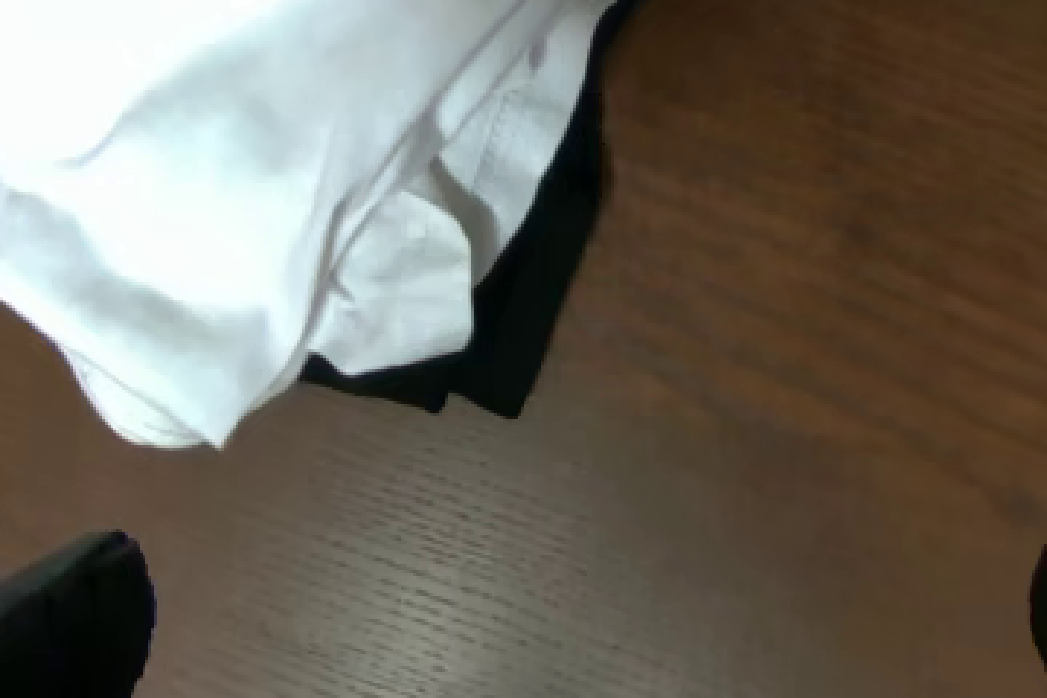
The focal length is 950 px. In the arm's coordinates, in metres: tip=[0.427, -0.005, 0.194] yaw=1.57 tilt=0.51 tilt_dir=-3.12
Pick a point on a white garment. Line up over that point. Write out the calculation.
White garment: pixel (164, 47)
Where the gripper would land: (601, 383)
Error right in the picture ≈ -0.102 m
Error up in the picture ≈ 0.085 m
Picture right, in the arm's axes = (cos(yaw), sin(yaw)) = (cos(1.57), sin(1.57)) = (0.001, 1.000)
Picture up, in the arm's axes = (-sin(yaw), cos(yaw)) = (-1.000, 0.001)
Move = error right × picture right + error up × picture up = -0.102 × (0.001, 1.000) + 0.085 × (-1.000, 0.001) = (-0.085, -0.102) m
Goal = tip + move = (0.427, -0.005) + (-0.085, -0.102) = (0.342, -0.107) m
Length of the move = √((-0.085)² + (-0.102)²) = 0.133 m
Lined up to begin with (within 0.02 m)? 0.133 ≥ 0.02, so no
